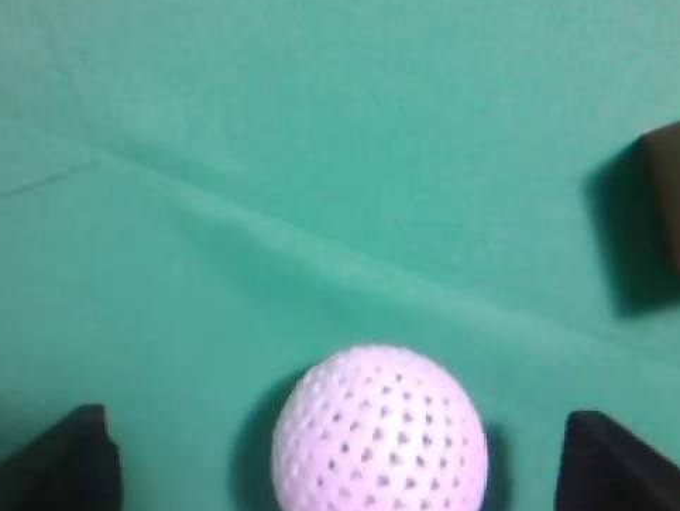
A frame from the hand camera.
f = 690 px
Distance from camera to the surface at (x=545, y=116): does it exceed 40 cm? No
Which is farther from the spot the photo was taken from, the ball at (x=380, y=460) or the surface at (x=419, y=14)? The surface at (x=419, y=14)
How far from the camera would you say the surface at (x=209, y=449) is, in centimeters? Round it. Roughly 17 cm
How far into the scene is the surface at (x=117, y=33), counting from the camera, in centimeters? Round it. Roughly 17 cm
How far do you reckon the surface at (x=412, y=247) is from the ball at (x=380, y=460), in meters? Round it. Roughly 0.06 m
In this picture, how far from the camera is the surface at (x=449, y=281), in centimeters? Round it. Roughly 17 cm
